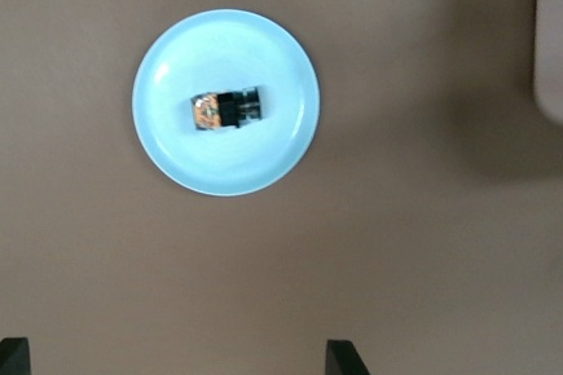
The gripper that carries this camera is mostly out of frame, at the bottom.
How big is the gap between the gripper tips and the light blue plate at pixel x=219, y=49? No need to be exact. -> 15 in in a straight line.
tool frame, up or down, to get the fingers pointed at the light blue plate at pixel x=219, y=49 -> Move the gripper up.
